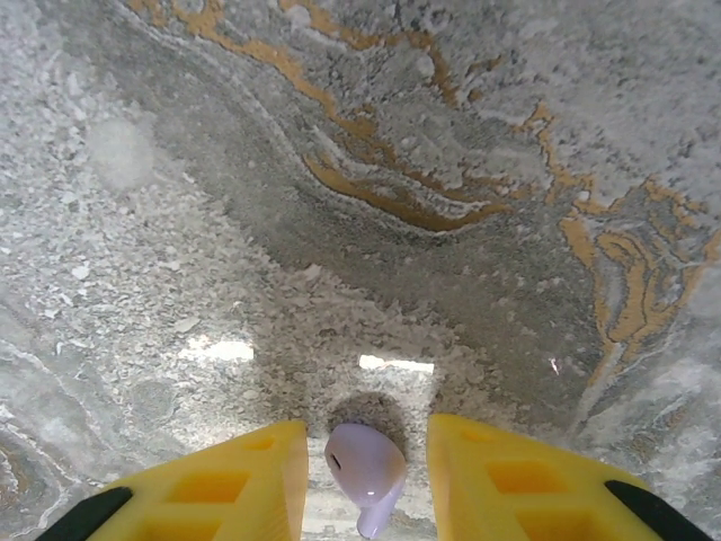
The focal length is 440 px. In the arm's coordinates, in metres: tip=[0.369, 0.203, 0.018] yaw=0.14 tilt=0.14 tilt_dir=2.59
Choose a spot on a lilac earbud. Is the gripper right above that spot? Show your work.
Lilac earbud: at (364, 462)
Where the gripper would land: (367, 437)
Error right in the image ~ 0.000 m
Error up in the image ~ -0.001 m
Image right, in the arm's axes = (cos(yaw), sin(yaw)) = (cos(0.14), sin(0.14)) = (0.990, 0.140)
Image up, in the arm's axes = (-sin(yaw), cos(yaw)) = (-0.140, 0.990)
Move = error right * image right + error up * image up = 0.000 * (0.990, 0.140) + (-0.001) * (-0.140, 0.990) = (0.000, -0.001) m
Goal = tip + move = (0.369, 0.203) + (0.000, -0.001) = (0.369, 0.202) m
Length of the move = sqrt(0.000**2 + (-0.001)**2) = 0.001 m
Lined up (within 0.02 m)? 0.001 < 0.02, so yes
